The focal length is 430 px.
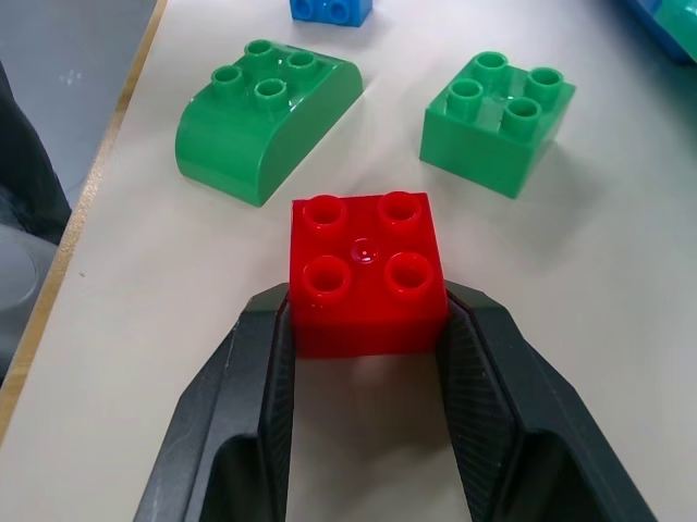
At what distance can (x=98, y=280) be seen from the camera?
0.109m

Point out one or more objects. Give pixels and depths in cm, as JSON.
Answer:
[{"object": "red block", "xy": [367, 273], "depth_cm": 8.4}]

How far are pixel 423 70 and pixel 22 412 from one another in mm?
153

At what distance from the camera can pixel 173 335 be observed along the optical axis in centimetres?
9.9

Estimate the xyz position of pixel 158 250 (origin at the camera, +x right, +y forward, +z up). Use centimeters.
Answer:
(-4.9, 11.4, 0.2)

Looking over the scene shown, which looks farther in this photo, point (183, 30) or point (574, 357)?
point (183, 30)

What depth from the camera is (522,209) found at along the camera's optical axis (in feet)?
0.377

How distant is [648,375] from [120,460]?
0.107 meters

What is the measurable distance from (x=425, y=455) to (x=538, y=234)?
0.062 meters

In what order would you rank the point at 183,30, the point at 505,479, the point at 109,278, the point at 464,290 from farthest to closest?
1. the point at 183,30
2. the point at 109,278
3. the point at 464,290
4. the point at 505,479

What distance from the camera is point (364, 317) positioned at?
0.260 feet

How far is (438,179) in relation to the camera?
0.124 metres

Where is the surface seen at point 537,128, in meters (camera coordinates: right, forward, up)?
(0.050, 0.110, 0.034)

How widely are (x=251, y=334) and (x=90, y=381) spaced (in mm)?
48

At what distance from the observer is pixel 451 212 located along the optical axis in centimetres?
11.7

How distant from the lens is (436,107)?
0.117 m

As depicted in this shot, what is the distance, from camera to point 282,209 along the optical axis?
12.1 cm

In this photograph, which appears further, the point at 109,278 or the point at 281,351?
the point at 109,278
